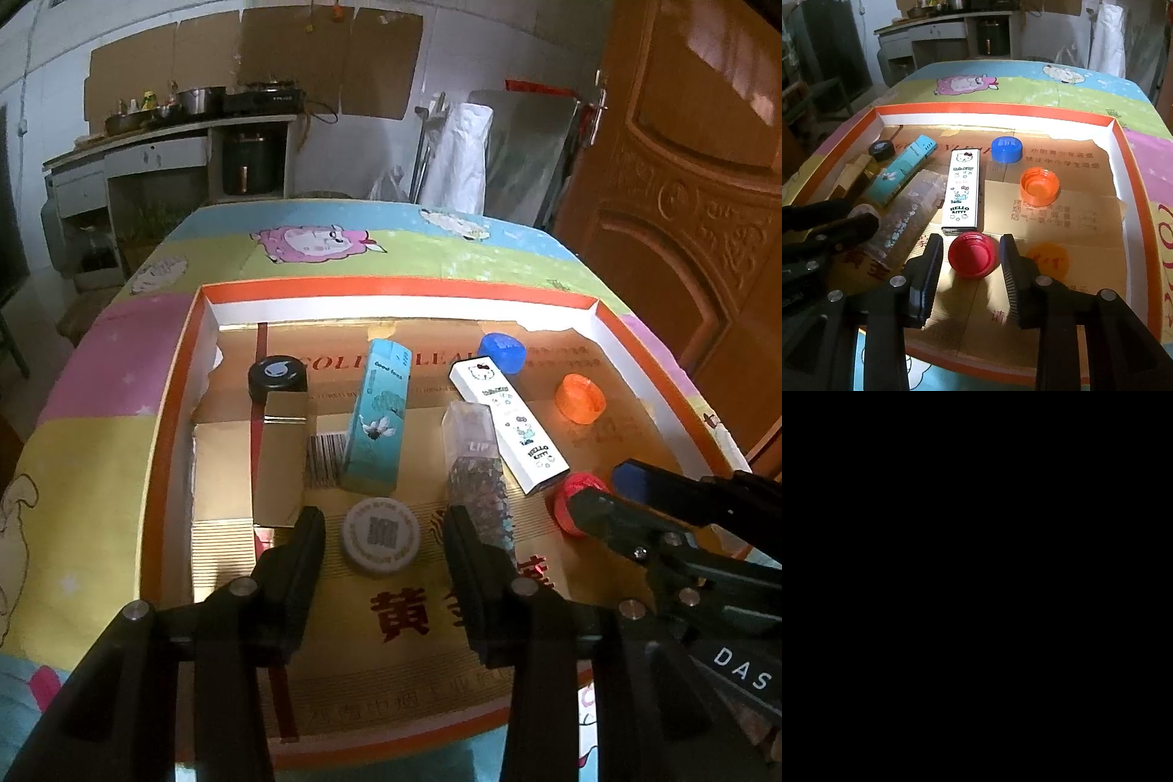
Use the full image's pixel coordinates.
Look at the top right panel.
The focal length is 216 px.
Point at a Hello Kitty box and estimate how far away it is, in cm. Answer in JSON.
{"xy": [964, 186], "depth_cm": 16.3}
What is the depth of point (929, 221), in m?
0.160
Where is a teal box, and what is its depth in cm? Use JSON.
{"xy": [900, 172], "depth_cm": 18.3}
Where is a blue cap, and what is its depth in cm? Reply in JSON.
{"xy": [1006, 149], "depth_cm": 19.1}
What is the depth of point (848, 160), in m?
0.225
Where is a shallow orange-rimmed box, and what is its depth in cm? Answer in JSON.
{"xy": [1134, 168], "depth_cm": 14.0}
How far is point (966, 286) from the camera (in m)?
0.126
